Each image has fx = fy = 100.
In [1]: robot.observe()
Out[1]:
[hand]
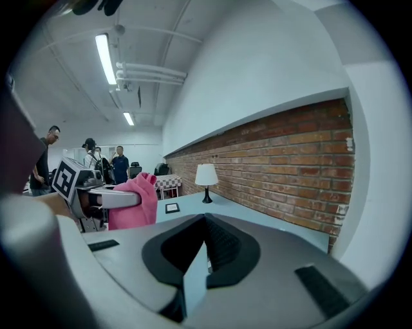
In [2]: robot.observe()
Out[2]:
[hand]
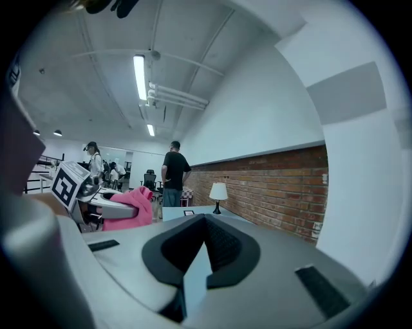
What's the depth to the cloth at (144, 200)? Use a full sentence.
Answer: The depth of the cloth at (144, 200) is 18.8 cm.
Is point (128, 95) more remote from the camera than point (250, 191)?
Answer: yep
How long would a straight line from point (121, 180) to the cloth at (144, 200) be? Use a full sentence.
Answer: The distance separating point (121, 180) and the cloth at (144, 200) is roughly 458.4 cm.
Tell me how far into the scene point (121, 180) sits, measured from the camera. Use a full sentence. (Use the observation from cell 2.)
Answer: Point (121, 180) appears at a camera distance of 326.8 cm.
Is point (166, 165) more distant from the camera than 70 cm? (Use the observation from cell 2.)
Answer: yep
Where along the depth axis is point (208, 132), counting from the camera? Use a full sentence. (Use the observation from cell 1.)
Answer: Point (208, 132) has a depth from the camera of 91.2 cm.
